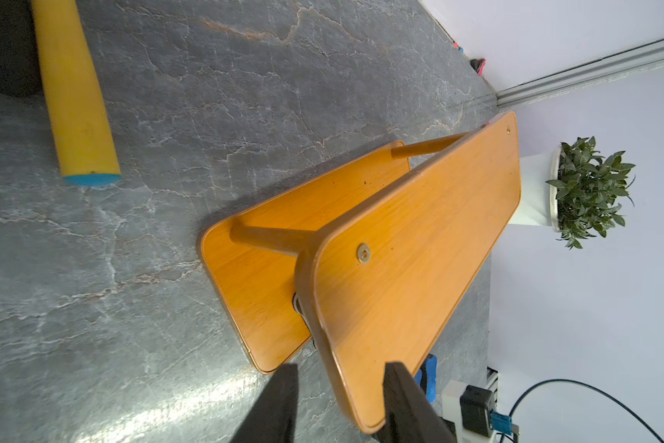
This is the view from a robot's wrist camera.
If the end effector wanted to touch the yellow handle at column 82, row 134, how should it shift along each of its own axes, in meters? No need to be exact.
0.13 left, 0.07 up, 0.08 forward
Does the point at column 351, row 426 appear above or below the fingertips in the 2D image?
below
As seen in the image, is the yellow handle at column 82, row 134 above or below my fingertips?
above
